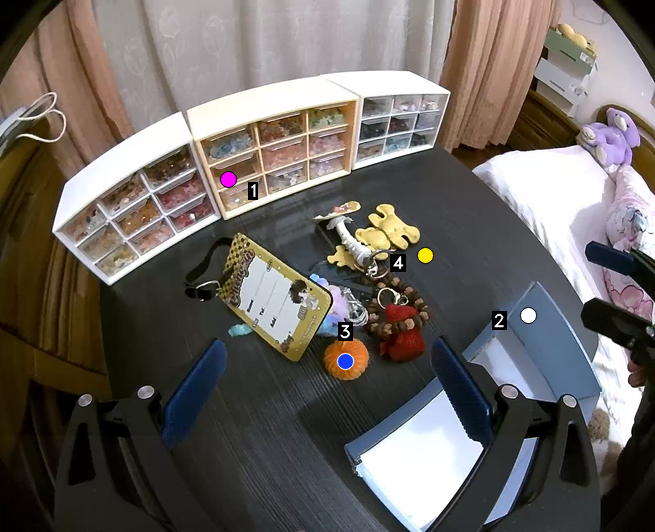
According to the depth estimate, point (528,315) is 0.19 m from the camera.
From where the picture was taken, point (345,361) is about 0.19 m away.
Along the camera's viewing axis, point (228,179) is 0.25 m out.
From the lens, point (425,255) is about 0.27 m away.
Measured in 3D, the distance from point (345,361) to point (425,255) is 0.15 m.
